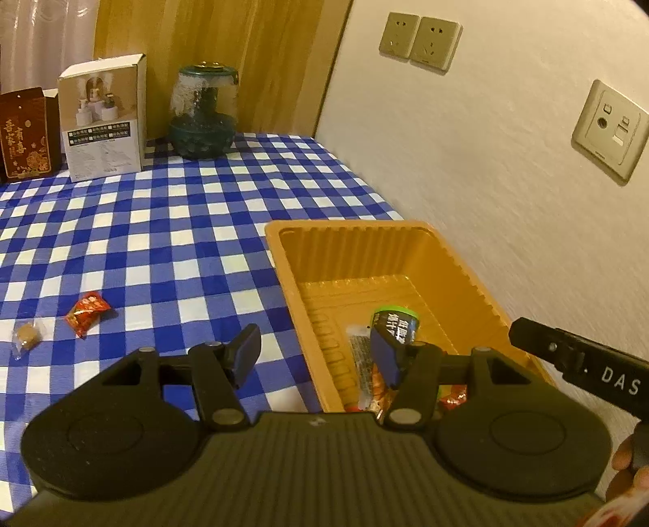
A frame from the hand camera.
(1) Please report the distance between the lens and the point at (258, 91). Measure in cm. Number only.
Solution: 55.8
(2) Kindly provide the distance between the point at (118, 258) and the point at (336, 83). Measure in cm. Number only.
Solution: 55.7
(3) the camera and the point at (118, 258) less than 15 cm apart?
Solution: no
